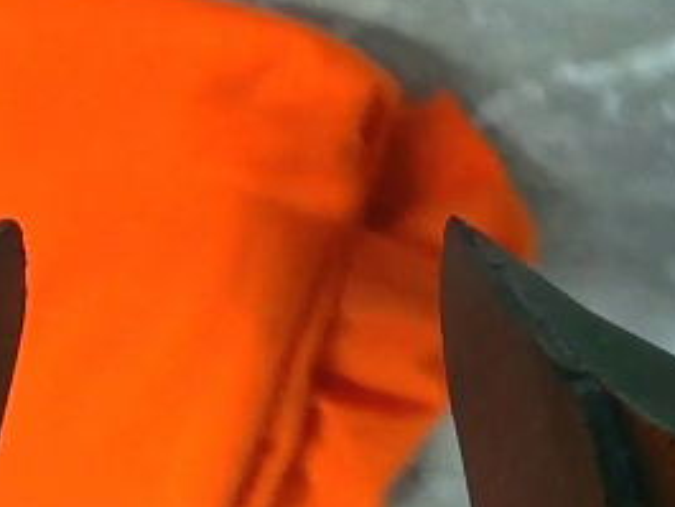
**Question:** How much more remote from the camera is the surface at 42,110 than the surface at 551,414? Roughly is fine.
**Answer:** about 8 cm

**Question:** How far away does the surface at 284,495 sit from the point where this was shot? Roughly is fine.
**Answer:** about 19 cm

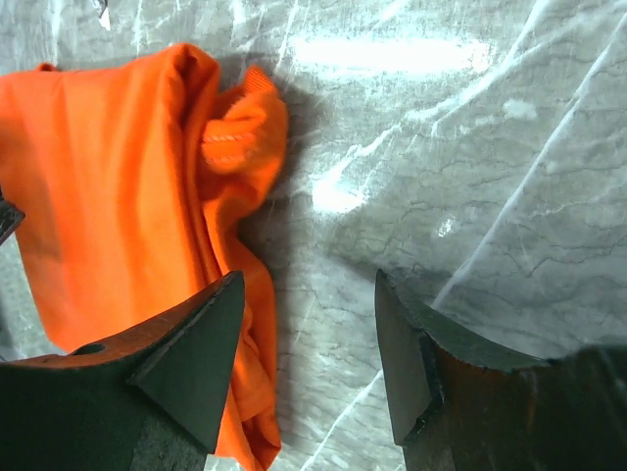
**Question:** How much more remote from the camera is the surface at 405,253 than the surface at 419,422? Roughly is fine.
**Answer:** about 6 cm

**Question:** How far away does the surface at 204,47 sit from the point where this was shot? Roughly is fine.
**Answer:** about 17 cm

